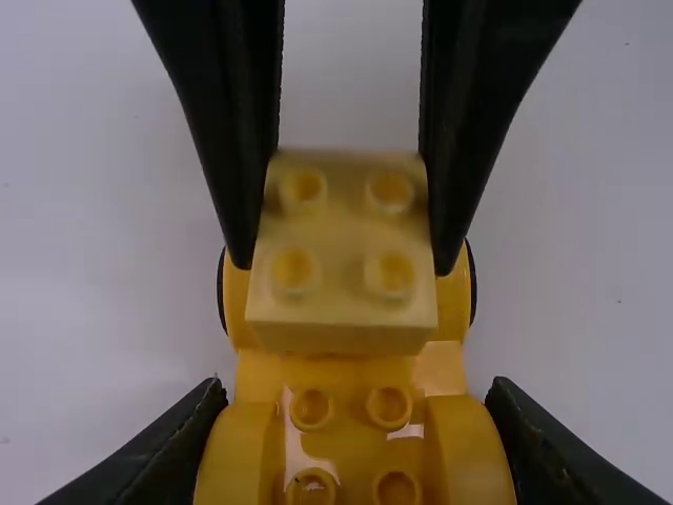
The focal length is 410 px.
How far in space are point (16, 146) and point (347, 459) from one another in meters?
0.160

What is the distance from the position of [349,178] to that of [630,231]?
10.0 cm

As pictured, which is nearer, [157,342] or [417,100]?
[157,342]

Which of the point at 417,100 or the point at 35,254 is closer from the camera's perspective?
the point at 35,254

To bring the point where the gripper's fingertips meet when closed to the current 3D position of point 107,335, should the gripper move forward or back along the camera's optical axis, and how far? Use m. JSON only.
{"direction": "forward", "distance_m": 0.020}

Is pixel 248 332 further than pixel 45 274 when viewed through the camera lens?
No

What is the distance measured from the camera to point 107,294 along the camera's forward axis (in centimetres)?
12.0

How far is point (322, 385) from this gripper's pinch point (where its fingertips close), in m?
0.010

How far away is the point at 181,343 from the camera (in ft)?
0.371

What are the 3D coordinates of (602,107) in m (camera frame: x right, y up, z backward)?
(0.097, 0.056, -0.154)

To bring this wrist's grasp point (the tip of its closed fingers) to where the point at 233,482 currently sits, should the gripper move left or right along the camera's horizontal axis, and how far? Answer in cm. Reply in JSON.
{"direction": "left", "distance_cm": 2.0}

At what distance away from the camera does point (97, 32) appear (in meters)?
0.182

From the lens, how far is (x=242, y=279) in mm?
94

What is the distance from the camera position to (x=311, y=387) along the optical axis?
0.289ft

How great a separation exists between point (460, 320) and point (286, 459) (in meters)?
0.048

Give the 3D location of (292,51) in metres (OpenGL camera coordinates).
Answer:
(-0.022, 0.087, -0.173)

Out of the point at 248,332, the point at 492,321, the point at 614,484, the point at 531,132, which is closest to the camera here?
the point at 614,484

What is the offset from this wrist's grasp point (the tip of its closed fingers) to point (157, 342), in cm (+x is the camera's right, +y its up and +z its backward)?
(-5.3, 1.1, -1.8)

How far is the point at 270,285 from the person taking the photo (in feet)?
0.240

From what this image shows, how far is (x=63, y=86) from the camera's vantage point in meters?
0.164

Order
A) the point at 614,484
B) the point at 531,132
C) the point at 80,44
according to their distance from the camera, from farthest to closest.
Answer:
the point at 80,44, the point at 531,132, the point at 614,484

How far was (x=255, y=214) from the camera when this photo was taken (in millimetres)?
74

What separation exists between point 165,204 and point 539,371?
0.124m

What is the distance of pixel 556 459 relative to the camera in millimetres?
61

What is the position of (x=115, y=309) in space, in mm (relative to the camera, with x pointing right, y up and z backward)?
(-67, -15, -118)

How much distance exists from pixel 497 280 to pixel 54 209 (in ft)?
0.473
